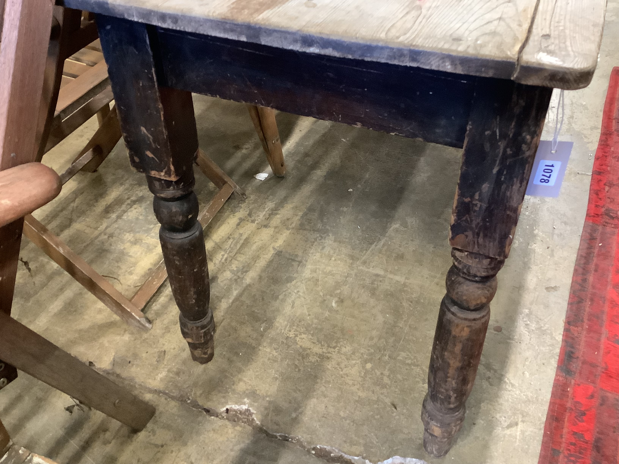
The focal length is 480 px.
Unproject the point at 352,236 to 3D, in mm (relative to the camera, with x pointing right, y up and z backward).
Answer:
(133, -14, -1465)

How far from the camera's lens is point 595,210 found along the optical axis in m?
1.50

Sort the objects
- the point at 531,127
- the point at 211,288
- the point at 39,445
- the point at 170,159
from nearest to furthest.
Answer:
the point at 531,127 < the point at 170,159 < the point at 39,445 < the point at 211,288

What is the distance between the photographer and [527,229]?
57.7 inches

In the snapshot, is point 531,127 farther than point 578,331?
No

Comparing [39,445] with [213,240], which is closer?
[39,445]

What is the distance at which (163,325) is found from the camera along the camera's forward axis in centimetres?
127

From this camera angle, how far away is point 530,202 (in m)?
1.56

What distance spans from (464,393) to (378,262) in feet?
1.88

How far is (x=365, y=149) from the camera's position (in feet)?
5.86

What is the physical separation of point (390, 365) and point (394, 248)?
390mm

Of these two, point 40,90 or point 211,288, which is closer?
point 40,90

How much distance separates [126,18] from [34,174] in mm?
227

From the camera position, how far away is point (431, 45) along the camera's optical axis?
0.48m

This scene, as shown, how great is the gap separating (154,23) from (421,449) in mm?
937

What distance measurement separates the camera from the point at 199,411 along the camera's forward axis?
3.58ft

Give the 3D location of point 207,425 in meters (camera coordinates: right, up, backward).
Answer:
(-0.23, -0.43, -1.06)

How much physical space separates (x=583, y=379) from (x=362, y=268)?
600 millimetres

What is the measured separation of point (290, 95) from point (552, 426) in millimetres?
897

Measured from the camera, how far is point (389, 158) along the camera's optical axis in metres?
1.74

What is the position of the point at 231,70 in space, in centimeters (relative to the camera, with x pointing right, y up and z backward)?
(-11, 23, -67)

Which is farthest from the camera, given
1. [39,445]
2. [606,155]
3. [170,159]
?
[606,155]

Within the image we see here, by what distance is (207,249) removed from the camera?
57.5 inches
